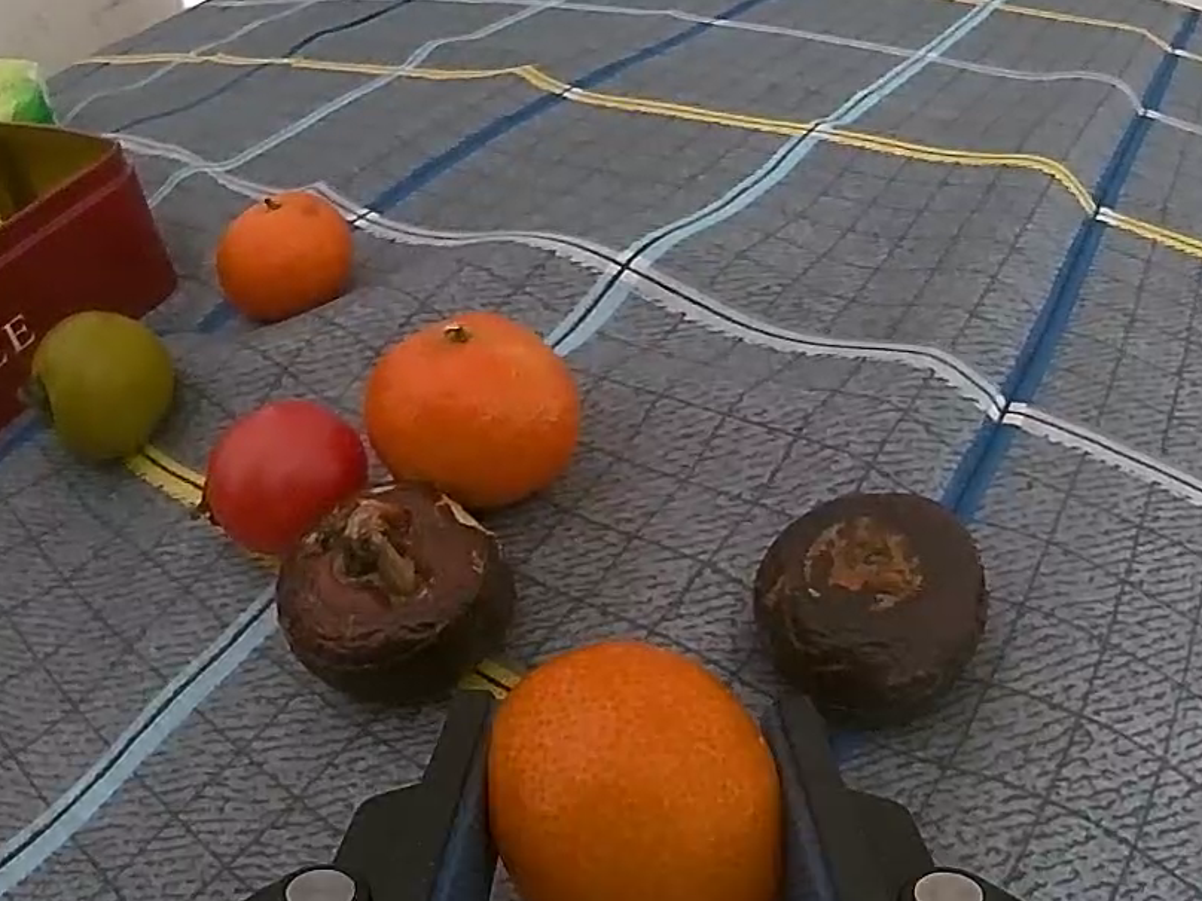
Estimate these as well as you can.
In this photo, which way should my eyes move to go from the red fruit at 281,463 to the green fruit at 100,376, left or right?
Left
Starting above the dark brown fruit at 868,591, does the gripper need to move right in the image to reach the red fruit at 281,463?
No
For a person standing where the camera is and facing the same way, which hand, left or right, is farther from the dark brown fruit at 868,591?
Left
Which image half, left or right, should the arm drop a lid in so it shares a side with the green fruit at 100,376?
Left
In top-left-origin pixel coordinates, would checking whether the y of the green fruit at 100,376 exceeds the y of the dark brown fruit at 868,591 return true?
No
